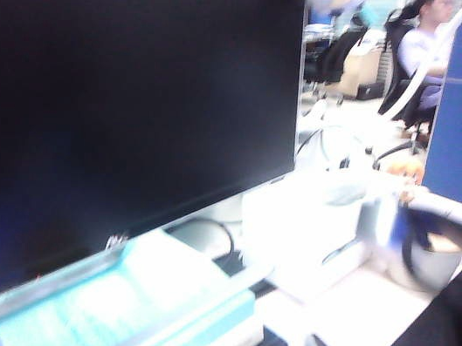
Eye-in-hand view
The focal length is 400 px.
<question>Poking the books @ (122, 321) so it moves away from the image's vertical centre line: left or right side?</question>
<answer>right</answer>
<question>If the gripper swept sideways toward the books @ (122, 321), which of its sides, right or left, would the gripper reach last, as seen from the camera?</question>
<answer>left</answer>
